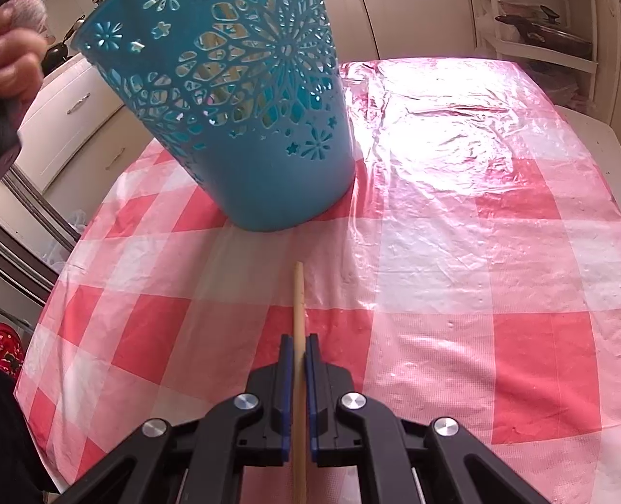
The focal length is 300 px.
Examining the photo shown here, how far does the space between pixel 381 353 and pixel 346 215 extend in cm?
8.3

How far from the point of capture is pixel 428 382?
102mm

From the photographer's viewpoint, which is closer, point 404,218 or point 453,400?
point 453,400

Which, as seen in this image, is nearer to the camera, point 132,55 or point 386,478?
point 386,478

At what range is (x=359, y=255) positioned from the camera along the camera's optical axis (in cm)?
15.0

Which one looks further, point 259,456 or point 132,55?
point 132,55

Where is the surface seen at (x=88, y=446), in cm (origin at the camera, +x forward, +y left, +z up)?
(11.7, 14.4, -12.4)

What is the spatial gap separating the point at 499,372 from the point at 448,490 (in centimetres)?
6.7

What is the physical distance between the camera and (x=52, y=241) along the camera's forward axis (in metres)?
0.72

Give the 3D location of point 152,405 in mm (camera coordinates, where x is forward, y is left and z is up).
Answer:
(128, 87, -83)

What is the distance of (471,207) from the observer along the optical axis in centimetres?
14.6

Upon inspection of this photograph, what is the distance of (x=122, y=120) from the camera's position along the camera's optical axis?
1.08 meters

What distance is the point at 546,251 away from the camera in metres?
0.12

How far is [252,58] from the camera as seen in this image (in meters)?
0.10

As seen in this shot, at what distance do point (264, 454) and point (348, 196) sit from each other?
0.15m

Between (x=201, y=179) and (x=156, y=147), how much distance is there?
0.26 m

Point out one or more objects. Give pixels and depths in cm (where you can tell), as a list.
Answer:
- wooden chopstick (298,297): 14.1 cm
- blue cut-out plastic basket (247,111): 11.4 cm
- red-and-white checked tablecloth (515,248): 12.3 cm
- white board (611,167)

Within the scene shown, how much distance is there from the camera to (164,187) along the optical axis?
0.27 meters
